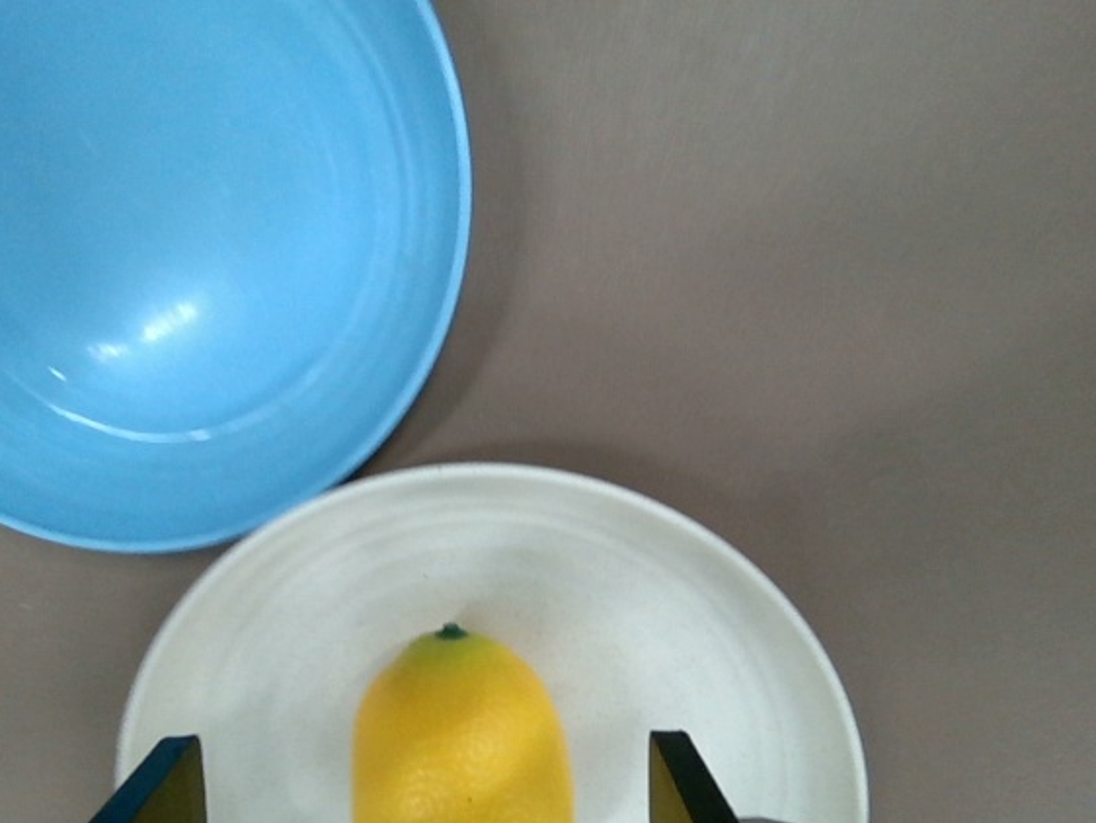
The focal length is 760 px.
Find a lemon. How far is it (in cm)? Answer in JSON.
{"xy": [461, 769], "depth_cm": 19.3}
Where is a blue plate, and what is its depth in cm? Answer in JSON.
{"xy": [156, 235], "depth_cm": 22.8}
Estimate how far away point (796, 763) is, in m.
0.22
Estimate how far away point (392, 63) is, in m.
0.20
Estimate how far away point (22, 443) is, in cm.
23.4
